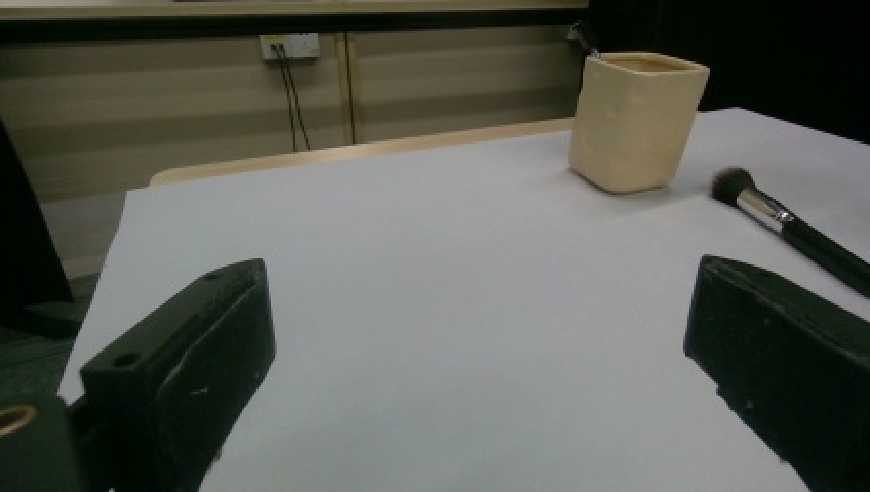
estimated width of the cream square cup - 4 inches.
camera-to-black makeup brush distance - 13 inches.
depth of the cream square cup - 14 inches.
